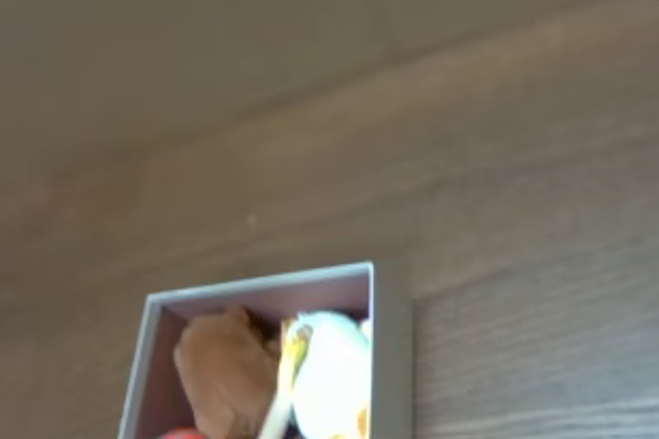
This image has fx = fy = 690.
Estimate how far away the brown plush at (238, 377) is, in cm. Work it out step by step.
Physical span: about 6.5 cm
Edges: (188, 394), (275, 365)
Apparent span = sqrt((275 - 188)^2 + (394 - 365)^2) = 92 px
Distance from the camera = focal length * physical span / apparent span = 690 * 6.5 / 92 = 48.8 cm
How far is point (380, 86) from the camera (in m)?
0.686
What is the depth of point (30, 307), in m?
0.717
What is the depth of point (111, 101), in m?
0.710
